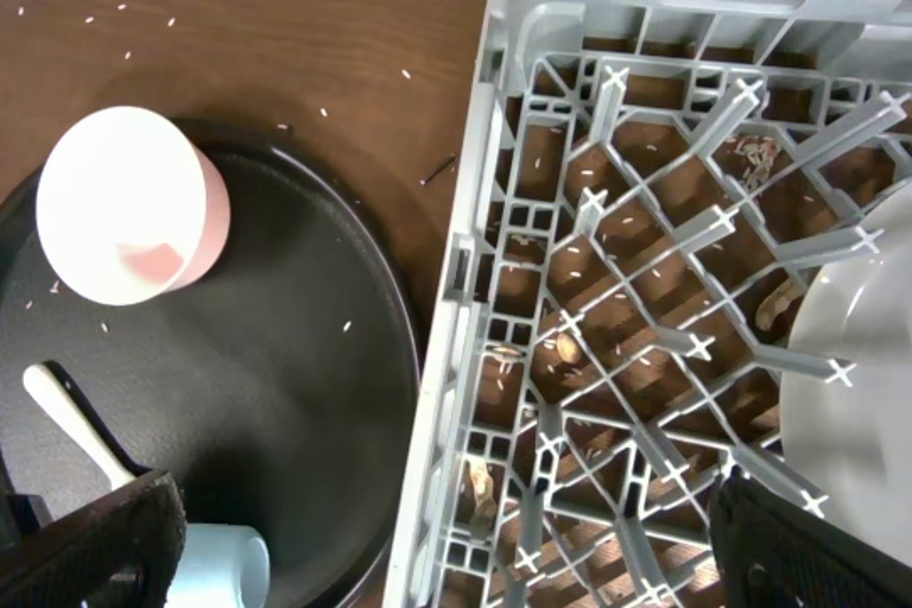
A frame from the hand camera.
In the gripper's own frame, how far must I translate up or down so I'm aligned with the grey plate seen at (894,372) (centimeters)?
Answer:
down by 5.6 cm
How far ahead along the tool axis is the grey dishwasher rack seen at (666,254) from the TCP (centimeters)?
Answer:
20.5 cm
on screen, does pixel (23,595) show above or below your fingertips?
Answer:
below
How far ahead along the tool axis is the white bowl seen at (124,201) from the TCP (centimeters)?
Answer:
29.0 cm
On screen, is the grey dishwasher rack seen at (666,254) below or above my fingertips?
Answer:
above
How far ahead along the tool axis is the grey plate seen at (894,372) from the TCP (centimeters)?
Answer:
13.4 cm
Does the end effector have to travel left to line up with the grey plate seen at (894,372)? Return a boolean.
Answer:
false
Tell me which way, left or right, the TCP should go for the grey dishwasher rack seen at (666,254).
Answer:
right
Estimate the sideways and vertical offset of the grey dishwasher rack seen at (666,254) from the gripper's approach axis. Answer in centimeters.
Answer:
right by 11.9 cm and down by 2.6 cm
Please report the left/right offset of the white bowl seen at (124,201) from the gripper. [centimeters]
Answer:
left by 21.5 cm
